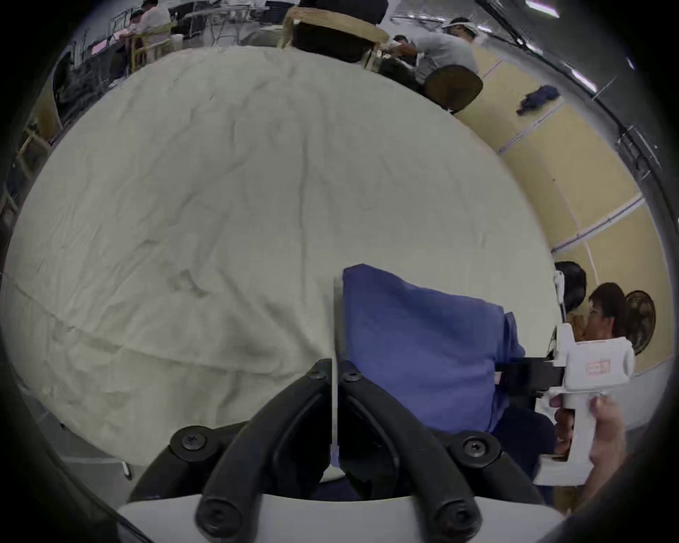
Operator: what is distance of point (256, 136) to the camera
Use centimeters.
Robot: About 21.7 cm from the camera.
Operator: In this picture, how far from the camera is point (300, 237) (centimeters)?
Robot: About 19.3 cm.
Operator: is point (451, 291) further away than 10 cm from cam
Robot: Yes
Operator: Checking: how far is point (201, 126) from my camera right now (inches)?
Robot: 7.6 in or so.
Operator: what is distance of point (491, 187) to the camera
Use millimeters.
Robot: About 483 mm.
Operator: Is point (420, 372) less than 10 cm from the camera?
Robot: No
